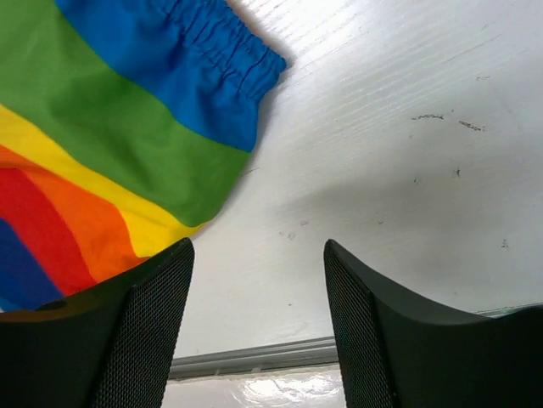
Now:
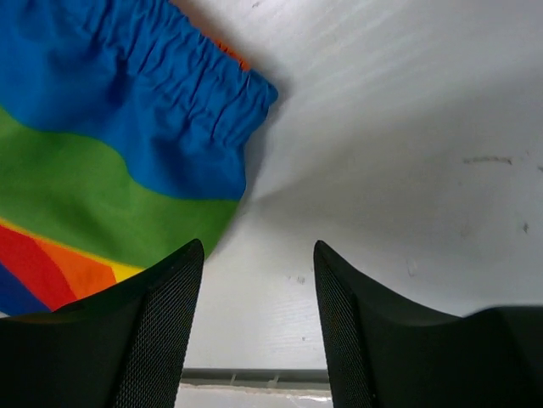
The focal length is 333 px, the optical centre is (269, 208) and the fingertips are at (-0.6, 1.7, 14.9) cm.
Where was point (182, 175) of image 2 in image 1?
[213, 122]
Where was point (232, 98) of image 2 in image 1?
[256, 62]
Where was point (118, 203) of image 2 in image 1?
[159, 143]
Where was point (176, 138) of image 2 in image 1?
[212, 92]
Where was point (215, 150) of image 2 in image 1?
[239, 104]
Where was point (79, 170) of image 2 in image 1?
[131, 118]
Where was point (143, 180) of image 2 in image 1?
[184, 121]
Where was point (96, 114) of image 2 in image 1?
[156, 73]
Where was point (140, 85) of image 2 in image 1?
[192, 51]
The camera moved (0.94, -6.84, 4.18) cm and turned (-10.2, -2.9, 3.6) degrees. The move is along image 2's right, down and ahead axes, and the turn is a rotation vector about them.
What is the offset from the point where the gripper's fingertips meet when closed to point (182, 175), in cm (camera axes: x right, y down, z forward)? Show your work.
Match in image 1: (213, 122)
Lens distortion: small
Without the rotation = (213, 122) rotated by (10.2, 2.9, -3.6) degrees = (220, 59)
Parallax in y = 59 - 175 = -116 px
Pixels from centre = 59 - 208 = -149 px
Depth = (focal length * move down - pixels from centre * move ahead) / parallax = (333 * (-6.84) - (-149) * 4.18) / (-116) = (-2277.72 - (-622.82)) / (-116) = -1654.9 / (-116) = 14.3 cm
Right of the camera = (x - centre x) * depth / focal length = (182 - 269) * 14.3 / 333 = -3.7 cm
Down from the camera = (y - centre y) * depth / focal length = (175 - 208) * 14.3 / 333 = -1.4 cm
From the fingertips = (right, down, depth) - fingertips = (-3.7, -1.4, 14.3) - (-0.6, 1.7, 14.9) = (-3.1, -3.1, -0.6) cm
Between the fingers? no
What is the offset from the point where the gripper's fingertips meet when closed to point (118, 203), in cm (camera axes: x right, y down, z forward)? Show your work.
Match in image 1: (159, 143)
Lens distortion: small
Without the rotation = (159, 143) rotated by (10.2, 2.9, -3.6) degrees = (167, 87)
Parallax in y = 87 - 203 = -116 px
Pixels from centre = 87 - 208 = -121 px
Depth = (focal length * move down - pixels from centre * move ahead) / parallax = (333 * (-6.84) - (-121) * 4.18) / (-116) = (-2277.72 - (-505.78)) / (-116) = -1771.94 / (-116) = 15.3 cm
Right of the camera = (x - centre x) * depth / focal length = (118 - 269) * 15.3 / 333 = -6.9 cm
Down from the camera = (y - centre y) * depth / focal length = (203 - 208) * 15.3 / 333 = -0.2 cm
From the fingertips = (right, down, depth) - fingertips = (-6.9, -0.2, 15.3) - (-0.6, 1.7, 14.9) = (-6.3, -1.9, 0.4) cm
Between the fingers? no
